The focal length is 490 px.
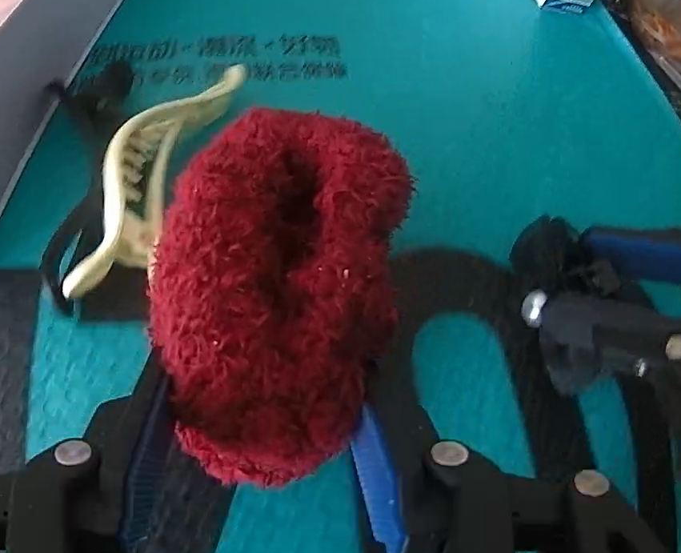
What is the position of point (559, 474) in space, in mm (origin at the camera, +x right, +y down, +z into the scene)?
(75, 66, 144)

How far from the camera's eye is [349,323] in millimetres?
107

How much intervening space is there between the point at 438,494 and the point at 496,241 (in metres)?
0.127

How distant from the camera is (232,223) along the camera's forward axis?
113 millimetres

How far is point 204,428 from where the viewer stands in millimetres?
96

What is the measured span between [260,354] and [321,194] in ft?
0.155

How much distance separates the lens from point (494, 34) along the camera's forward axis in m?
0.255

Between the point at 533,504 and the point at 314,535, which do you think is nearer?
the point at 533,504

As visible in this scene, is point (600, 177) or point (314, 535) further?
point (600, 177)

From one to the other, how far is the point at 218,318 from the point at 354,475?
70 mm

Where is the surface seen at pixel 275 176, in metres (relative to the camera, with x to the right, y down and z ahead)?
(-0.017, -0.026, 0.126)

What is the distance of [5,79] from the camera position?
0.460 feet

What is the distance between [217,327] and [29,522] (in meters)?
0.055

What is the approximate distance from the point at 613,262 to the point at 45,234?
8.22 inches

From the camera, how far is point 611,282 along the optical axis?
0.156m

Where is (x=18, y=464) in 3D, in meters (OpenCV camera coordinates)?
(-0.096, 0.062, 0.121)

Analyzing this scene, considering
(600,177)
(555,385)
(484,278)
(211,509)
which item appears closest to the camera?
(211,509)

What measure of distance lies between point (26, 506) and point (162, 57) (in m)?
0.208

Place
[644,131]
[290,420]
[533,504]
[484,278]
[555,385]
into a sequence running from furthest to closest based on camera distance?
1. [644,131]
2. [484,278]
3. [555,385]
4. [290,420]
5. [533,504]

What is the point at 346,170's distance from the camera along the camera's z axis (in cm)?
12.8

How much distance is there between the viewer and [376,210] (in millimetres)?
124

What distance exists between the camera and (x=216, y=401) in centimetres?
9.5

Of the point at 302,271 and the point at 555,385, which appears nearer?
the point at 302,271
